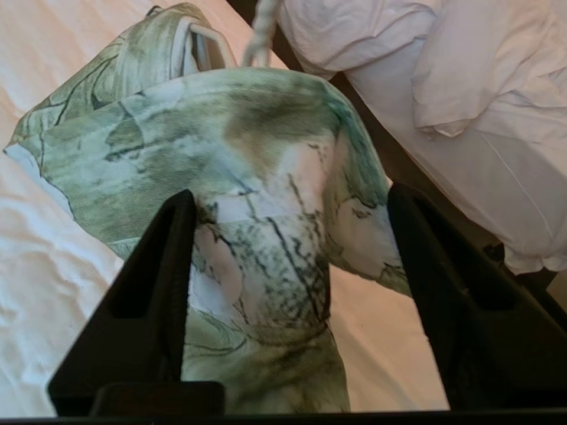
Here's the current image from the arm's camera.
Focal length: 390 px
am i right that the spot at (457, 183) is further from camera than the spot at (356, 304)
Yes
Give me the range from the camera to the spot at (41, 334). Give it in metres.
It's 0.363 m away.
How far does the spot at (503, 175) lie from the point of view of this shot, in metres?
It's roughly 0.961 m from the lens.
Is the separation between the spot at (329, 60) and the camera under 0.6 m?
No
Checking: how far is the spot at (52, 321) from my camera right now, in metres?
Somewhere near 0.373 m.
